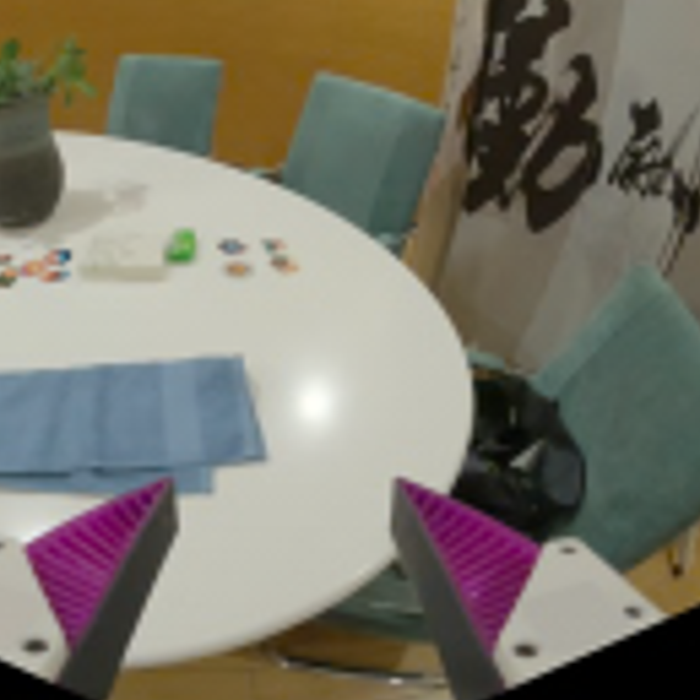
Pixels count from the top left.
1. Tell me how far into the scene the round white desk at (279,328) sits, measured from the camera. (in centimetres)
70.8 centimetres
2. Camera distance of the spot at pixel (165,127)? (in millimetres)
1552 millimetres
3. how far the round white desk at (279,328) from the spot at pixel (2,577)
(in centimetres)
64.2 centimetres
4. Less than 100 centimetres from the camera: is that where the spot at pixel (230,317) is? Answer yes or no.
Yes
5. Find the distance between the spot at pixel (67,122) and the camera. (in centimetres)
250.1 centimetres
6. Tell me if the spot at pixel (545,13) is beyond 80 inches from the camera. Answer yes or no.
No
